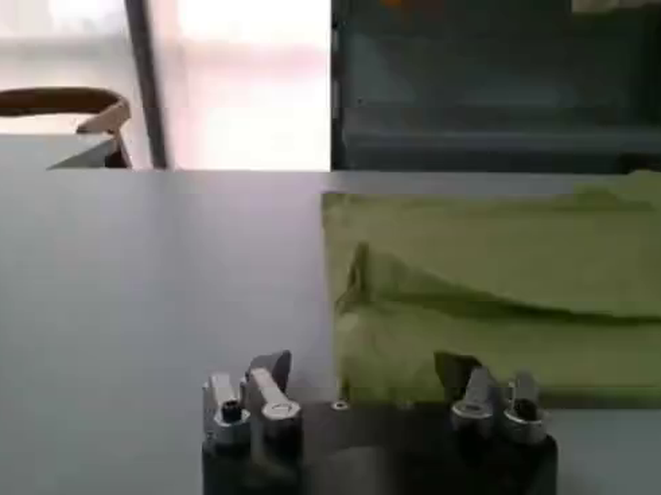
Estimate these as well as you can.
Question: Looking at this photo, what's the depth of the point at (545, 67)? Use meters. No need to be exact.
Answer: approx. 1.35 m

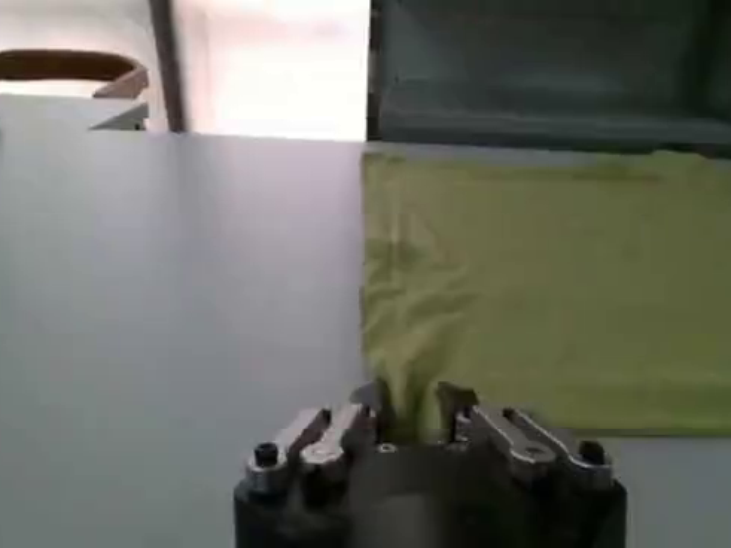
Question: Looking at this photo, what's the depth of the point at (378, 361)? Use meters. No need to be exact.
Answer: approx. 0.24 m

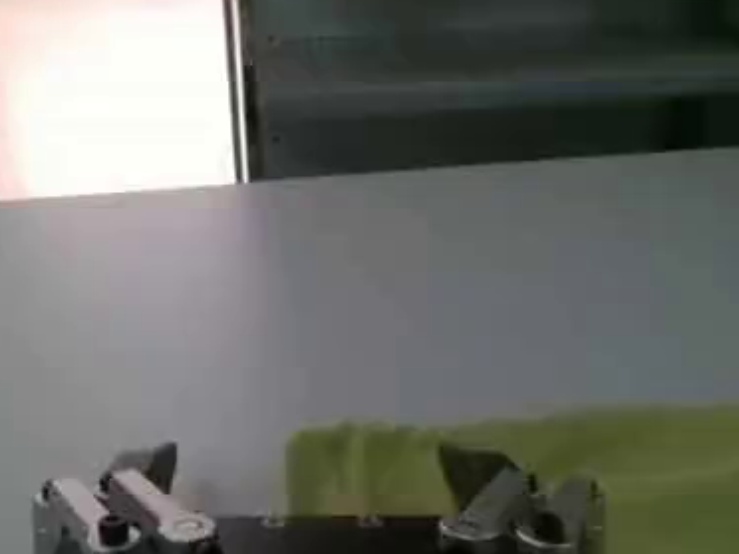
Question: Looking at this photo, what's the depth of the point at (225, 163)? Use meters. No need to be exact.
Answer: approx. 1.62 m

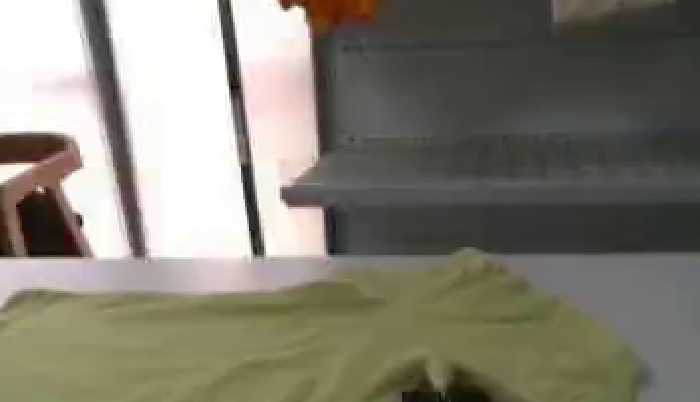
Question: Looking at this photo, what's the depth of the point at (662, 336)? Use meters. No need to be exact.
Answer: approx. 0.45 m

